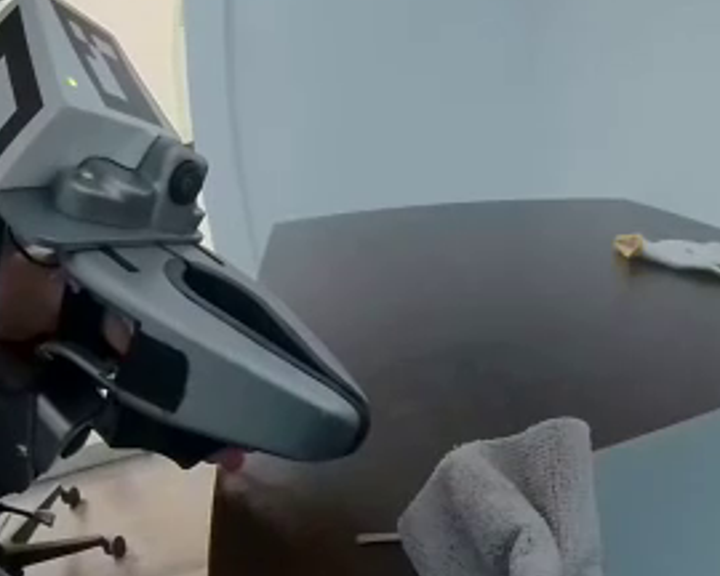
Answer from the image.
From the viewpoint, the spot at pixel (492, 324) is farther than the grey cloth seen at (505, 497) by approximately 20 cm.
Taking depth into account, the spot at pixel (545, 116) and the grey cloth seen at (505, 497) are 140 cm apart.
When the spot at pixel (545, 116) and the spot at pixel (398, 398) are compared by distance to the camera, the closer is the spot at pixel (398, 398).
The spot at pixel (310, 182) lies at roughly 138 cm from the camera.
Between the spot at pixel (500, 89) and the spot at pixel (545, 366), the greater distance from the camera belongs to the spot at pixel (500, 89).
